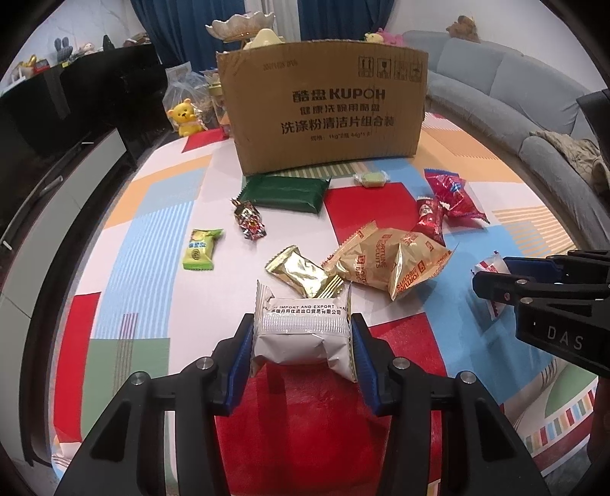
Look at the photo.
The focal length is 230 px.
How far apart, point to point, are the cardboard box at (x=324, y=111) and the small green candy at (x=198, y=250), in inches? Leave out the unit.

7.4

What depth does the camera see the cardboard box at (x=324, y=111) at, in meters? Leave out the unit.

0.210

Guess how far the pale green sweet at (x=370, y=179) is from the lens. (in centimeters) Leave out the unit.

23.4

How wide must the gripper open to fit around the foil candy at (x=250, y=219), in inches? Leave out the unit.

0.9

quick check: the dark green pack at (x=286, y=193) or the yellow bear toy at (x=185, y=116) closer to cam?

dark green pack

